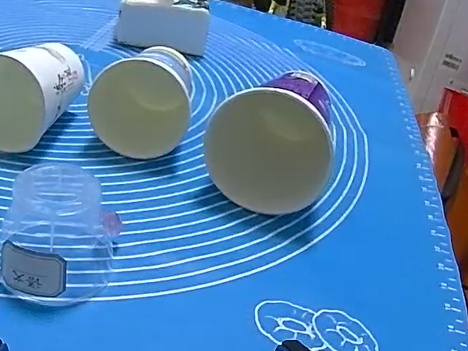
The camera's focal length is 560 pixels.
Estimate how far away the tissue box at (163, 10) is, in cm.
54.1
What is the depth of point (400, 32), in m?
1.839
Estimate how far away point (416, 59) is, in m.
1.552
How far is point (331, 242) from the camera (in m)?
0.338
